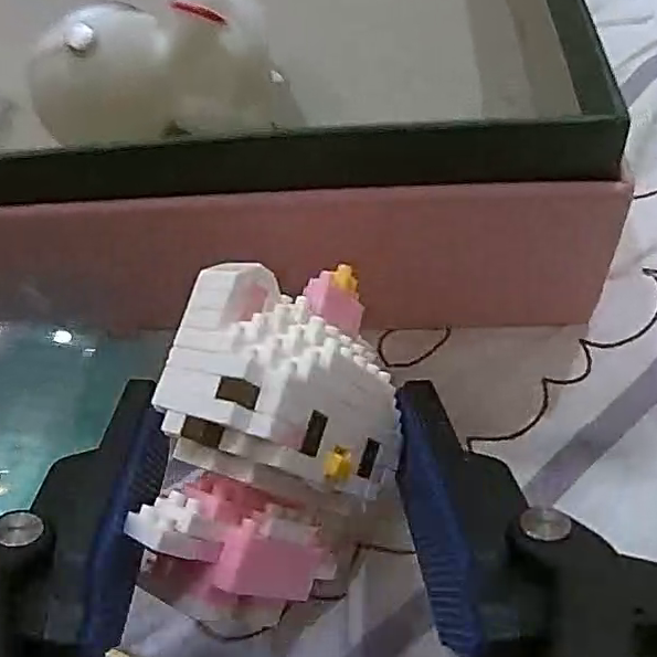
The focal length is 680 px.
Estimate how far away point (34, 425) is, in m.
0.145
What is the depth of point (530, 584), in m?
0.068
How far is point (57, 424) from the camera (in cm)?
14.5
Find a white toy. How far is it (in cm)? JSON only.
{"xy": [113, 73], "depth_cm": 15.5}
